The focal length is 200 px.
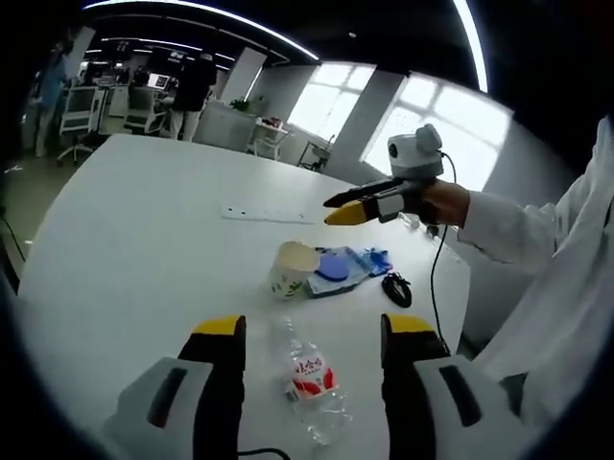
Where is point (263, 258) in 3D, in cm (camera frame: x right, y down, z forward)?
(-9.7, 5.9, 38.1)

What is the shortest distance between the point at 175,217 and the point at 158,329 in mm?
247

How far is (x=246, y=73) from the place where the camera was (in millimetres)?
4254

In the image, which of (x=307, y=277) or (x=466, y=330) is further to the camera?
(x=466, y=330)

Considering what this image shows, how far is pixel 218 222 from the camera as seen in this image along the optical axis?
0.401 m

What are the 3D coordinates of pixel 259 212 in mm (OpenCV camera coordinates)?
(-144, -42, 523)

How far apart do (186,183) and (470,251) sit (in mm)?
2577

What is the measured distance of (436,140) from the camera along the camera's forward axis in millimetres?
212

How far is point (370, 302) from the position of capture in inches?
16.36

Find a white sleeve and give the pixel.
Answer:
(518, 240)

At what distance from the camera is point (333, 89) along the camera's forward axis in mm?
3400

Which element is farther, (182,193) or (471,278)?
(471,278)

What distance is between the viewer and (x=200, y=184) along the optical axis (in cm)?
49.6

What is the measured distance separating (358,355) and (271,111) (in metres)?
5.815

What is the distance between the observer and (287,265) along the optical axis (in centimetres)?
27.5

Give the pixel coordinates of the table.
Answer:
(135,249)

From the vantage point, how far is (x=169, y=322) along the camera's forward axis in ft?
0.599

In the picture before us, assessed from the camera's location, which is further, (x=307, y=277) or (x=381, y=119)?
(x=381, y=119)

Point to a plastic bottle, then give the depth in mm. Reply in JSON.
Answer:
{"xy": [309, 375], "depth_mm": 169}

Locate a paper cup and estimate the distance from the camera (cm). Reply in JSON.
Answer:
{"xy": [292, 267], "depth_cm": 27.3}

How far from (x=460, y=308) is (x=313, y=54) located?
16.495 feet

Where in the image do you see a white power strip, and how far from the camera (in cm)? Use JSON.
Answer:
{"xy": [265, 214], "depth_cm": 53.0}
